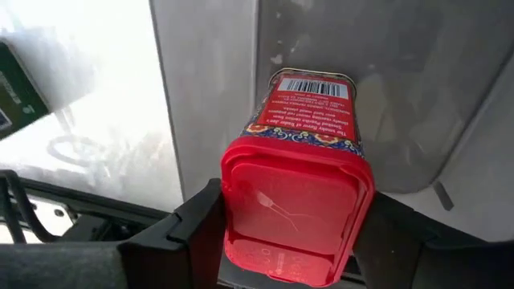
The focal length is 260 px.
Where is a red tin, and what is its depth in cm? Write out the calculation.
Position in the image: (301, 193)
Opposite edges: (222, 177), (373, 177)
Apparent size = 373 - 222 = 151 px
Real size: about 4.5 cm
Distance = focal length * real size / apparent size = 260 * 4.5 / 151 = 7.7 cm
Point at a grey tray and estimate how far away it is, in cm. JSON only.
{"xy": [450, 95], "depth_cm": 14.6}
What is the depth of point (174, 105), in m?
0.186
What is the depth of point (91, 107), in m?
0.201
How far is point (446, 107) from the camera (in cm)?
15.0
